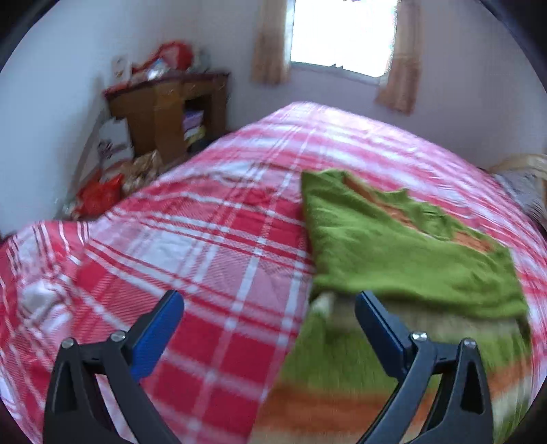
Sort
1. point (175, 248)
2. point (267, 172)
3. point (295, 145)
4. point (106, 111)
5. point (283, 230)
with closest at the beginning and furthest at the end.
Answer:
point (175, 248) → point (283, 230) → point (267, 172) → point (295, 145) → point (106, 111)

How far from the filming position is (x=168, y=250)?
17.9cm

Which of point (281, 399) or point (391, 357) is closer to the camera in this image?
point (391, 357)

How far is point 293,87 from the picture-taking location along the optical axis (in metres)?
1.680

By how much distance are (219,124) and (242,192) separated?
2.005 m

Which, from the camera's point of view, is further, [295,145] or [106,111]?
[106,111]

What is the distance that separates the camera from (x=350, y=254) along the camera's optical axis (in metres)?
0.169

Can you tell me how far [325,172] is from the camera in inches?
9.88

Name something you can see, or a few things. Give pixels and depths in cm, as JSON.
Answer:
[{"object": "wooden desk", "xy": [171, 113], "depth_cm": 120.2}, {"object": "small green knit sweater", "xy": [403, 253], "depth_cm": 19.2}, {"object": "red-and-white checked bedspread", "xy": [212, 246], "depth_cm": 18.6}]

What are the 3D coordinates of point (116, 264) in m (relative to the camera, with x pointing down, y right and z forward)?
(0.031, -0.145, 0.161)

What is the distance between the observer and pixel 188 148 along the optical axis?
1.638m

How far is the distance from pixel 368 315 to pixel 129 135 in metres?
1.721

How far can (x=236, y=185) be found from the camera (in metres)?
0.260

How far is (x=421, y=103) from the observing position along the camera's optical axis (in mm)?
1312

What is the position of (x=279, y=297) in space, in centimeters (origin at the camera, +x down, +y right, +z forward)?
(5.0, 0.9, 15.5)

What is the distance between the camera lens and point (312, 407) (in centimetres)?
9.3

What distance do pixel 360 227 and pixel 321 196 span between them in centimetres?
5.9

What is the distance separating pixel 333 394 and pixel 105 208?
145.7 centimetres
